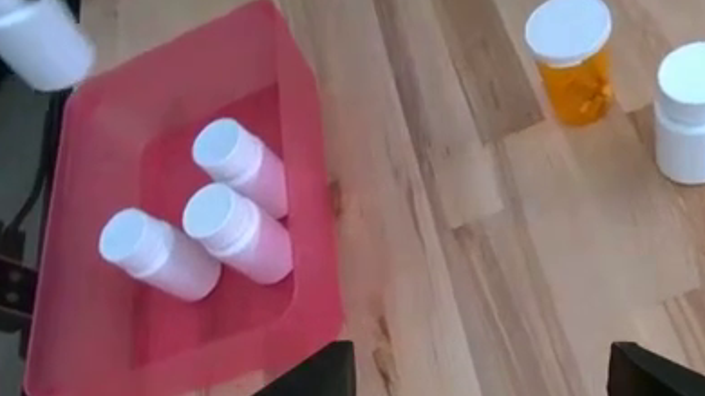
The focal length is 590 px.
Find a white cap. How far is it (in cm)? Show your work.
Pixel: (572, 24)
Edge pixels: (529, 48), (607, 9)
Size in the image = √((607 − 529)² + (48 − 9)²) = 87 px
Actual size ≈ 4.5 cm
Depth = focal length × actual size ÷ size in the image = 590 × 4.5 ÷ 87 = 30.5 cm
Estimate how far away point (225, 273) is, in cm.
41.1
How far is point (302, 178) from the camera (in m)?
0.36
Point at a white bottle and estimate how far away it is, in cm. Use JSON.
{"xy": [700, 96], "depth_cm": 26.5}
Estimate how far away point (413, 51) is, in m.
0.44
